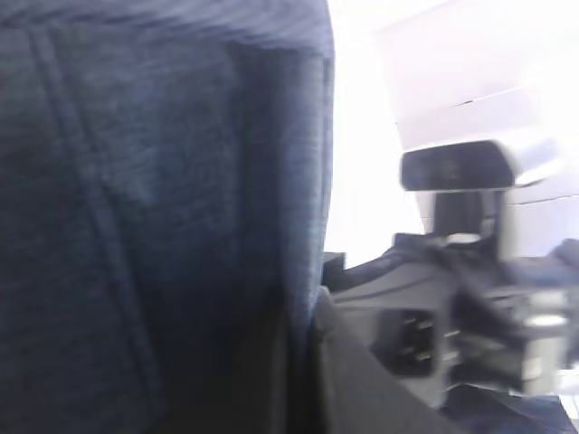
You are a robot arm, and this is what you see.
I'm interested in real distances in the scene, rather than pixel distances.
Straight-line distance, the spot at pixel (550, 48) to the spot at pixel (260, 352)? Round it. Say it as you would aloud. Thirty-six inches.
In this picture, how far from the camera is the spot at pixel (455, 51)? Round it. Say it as you would aloud. Thirty-four inches.
Now find how far the spot at pixel (455, 51) is from the spot at pixel (319, 357). Round it. Say it as you would aloud. Thirty-five inches.
